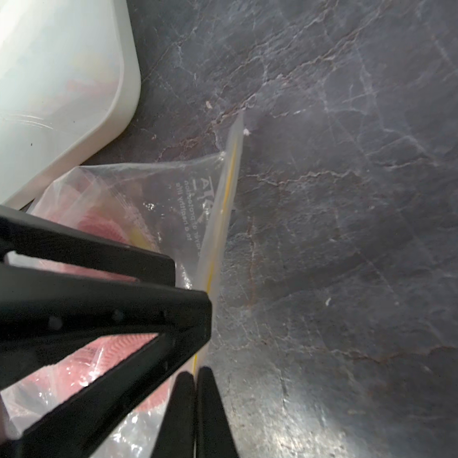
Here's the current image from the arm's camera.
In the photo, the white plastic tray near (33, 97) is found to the left of the gripper.
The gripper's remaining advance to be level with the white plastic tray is 9.1 inches.
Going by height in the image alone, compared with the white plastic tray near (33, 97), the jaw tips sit lower.
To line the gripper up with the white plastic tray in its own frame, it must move 3.2 inches up.
